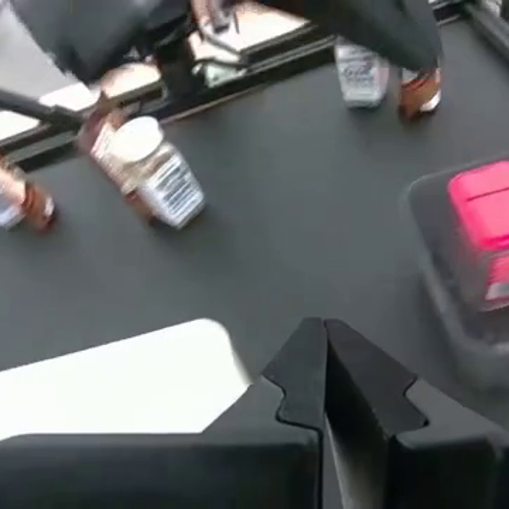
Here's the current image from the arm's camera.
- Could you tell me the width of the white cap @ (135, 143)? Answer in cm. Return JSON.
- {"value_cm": 4.8}
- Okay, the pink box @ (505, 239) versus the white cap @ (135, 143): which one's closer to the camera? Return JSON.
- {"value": "pink box"}
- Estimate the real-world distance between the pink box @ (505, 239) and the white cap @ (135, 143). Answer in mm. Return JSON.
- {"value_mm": 311}
